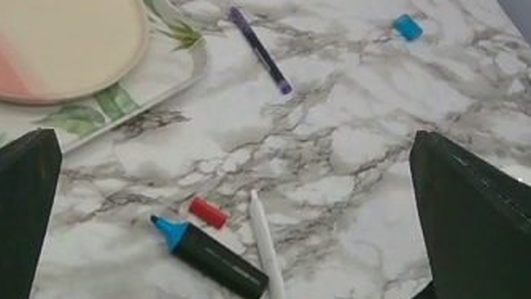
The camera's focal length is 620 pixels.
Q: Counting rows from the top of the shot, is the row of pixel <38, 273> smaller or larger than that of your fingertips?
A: Larger
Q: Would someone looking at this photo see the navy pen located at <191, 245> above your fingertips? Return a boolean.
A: False
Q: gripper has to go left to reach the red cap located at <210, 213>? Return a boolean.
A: True
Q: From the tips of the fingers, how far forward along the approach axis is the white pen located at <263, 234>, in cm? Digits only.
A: 13.4
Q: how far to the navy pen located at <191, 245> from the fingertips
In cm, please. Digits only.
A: 32.4
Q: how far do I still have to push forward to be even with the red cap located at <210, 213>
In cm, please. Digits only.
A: 14.4
